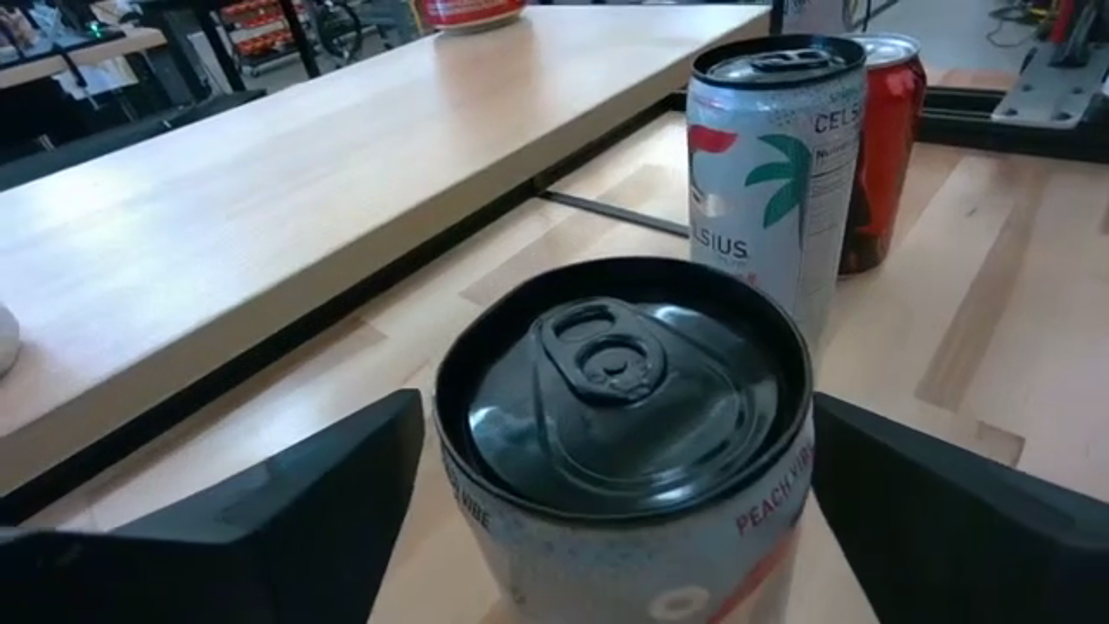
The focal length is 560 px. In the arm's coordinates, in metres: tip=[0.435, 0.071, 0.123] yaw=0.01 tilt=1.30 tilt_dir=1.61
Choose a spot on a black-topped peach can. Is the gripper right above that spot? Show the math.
Black-topped peach can: at (626, 441)
Going straight down, the gripper lands at: (611, 415)
Gap right in the image ≈ 0.002 m
Gap up in the image ≈ -0.028 m
Image right, in the arm's axes = (cos(yaw), sin(yaw)) = (cos(0.01), sin(0.01)) = (1.000, 0.010)
Image up, in the arm's axes = (-sin(yaw), cos(yaw)) = (-0.010, 1.000)
Move = gap right × image right + gap up × image up = 0.002 × (1.000, 0.010) + (-0.028) × (-0.010, 1.000) = (0.002, -0.028) m
Target = tip + move = (0.435, 0.071) + (0.002, -0.028) = (0.437, 0.043) m
Length of the move = √(0.002² + (-0.028)²) = 0.028 m
Lined up (within 0.02 m)? 0.028 ≥ 0.02, so no
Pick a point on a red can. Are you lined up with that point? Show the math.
Red can: at (884, 148)
Going straight down, the gripper lands at: (611, 415)
Gap right in the image ≈ 0.147 m
Gap up in the image ≈ 0.195 m
Image right, in the arm's axes = (cos(yaw), sin(yaw)) = (cos(0.01), sin(0.01)) = (1.000, 0.010)
Image up, in the arm's axes = (-sin(yaw), cos(yaw)) = (-0.010, 1.000)
Move = gap right × image right + gap up × image up = 0.147 × (1.000, 0.010) + 0.195 × (-0.010, 1.000) = (0.145, 0.196) m
Target = tip + move = (0.435, 0.071) + (0.145, 0.196) = (0.580, 0.267) m
Length of the move = √(0.145² + 0.196²) = 0.244 m
Lined up (within 0.02 m)? 0.244 ≥ 0.02, so no
